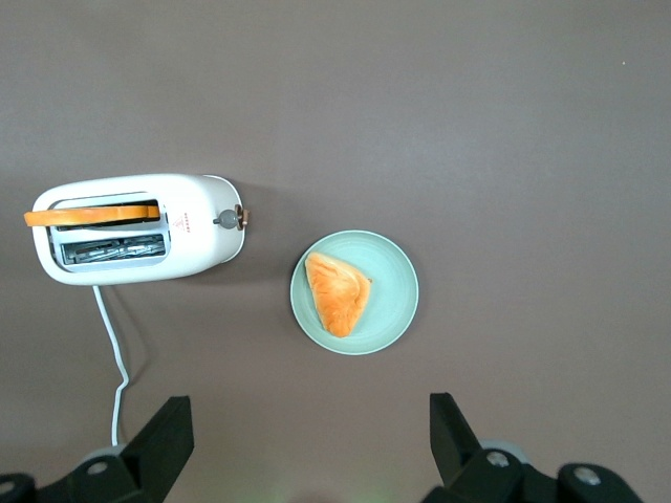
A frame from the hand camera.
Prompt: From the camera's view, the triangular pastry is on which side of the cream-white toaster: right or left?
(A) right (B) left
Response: A

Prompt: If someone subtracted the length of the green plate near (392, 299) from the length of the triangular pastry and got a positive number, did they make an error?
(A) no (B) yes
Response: B

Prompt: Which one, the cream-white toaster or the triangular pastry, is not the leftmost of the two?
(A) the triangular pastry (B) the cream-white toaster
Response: A

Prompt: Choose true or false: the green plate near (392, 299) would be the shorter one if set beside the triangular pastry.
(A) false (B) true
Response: A

